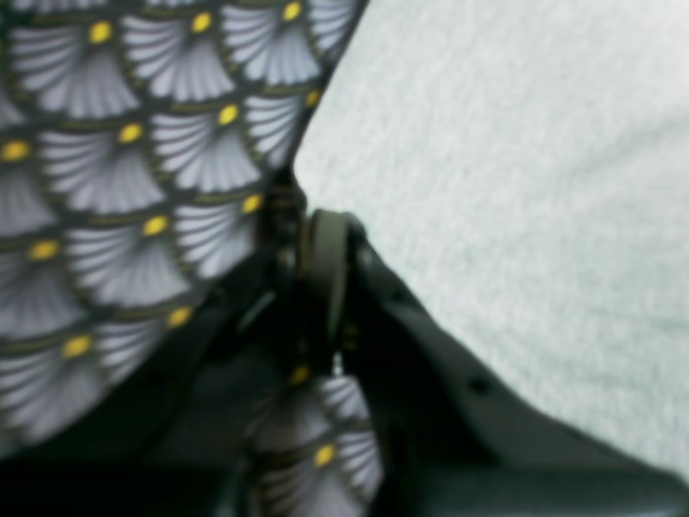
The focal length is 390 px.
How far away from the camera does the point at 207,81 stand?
4.41 inches

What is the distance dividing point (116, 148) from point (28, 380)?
67mm

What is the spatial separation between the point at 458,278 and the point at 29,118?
0.135 meters

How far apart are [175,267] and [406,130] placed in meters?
0.085

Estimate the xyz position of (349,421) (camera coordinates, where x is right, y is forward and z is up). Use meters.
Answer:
(0.001, 0.124, -0.052)

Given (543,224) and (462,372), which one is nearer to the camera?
(462,372)

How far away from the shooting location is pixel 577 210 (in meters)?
0.149

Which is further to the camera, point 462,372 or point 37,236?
point 37,236

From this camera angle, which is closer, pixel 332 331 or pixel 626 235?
pixel 332 331

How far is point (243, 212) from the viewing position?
11.4 centimetres

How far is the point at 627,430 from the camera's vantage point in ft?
0.477

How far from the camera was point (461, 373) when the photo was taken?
0.221ft

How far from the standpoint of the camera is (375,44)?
0.421 ft

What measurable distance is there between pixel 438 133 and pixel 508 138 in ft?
0.089

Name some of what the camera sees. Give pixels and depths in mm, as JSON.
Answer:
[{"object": "T-shirt", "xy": [526, 179], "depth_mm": 143}]

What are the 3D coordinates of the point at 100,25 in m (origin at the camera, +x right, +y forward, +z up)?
(-0.068, 0.103, 0.065)

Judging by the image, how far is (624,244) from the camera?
0.506 ft

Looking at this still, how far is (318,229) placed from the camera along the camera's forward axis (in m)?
0.103
